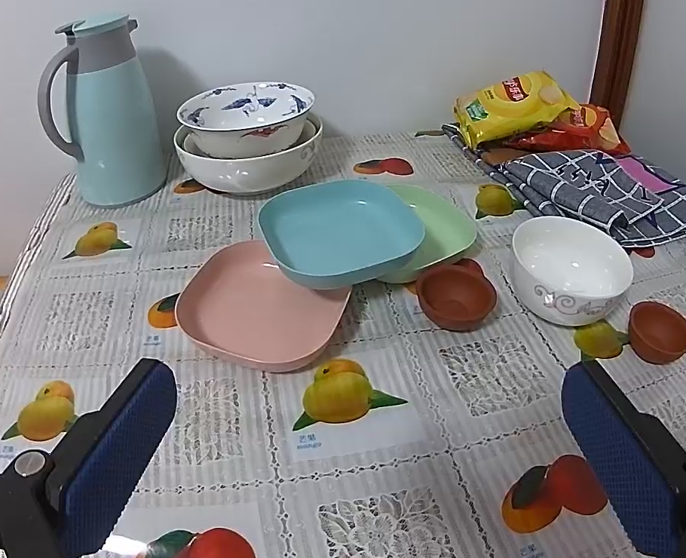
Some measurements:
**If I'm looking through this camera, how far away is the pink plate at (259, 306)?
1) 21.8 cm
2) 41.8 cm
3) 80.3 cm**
2)

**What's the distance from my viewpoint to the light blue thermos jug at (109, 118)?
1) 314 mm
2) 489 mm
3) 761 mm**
2)

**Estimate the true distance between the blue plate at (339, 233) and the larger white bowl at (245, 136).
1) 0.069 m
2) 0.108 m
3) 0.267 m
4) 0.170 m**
4)

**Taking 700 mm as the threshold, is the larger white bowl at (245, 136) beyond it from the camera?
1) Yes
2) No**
2)

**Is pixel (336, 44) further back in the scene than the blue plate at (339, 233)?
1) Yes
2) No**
1)

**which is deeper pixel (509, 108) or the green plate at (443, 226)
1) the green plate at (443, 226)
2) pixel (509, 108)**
2)

